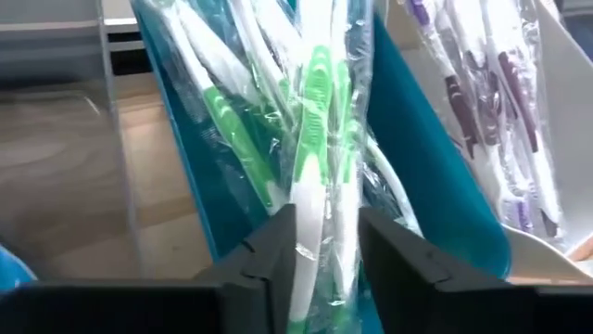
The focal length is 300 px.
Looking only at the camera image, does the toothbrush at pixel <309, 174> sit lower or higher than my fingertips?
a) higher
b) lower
a
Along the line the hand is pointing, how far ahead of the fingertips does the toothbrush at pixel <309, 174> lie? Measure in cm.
1.8 centimeters.
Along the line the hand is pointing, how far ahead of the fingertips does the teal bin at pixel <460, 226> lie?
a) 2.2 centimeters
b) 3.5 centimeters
b
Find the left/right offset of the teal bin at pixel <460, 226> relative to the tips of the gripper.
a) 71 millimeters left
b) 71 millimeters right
b
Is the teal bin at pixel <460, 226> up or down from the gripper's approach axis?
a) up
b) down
b
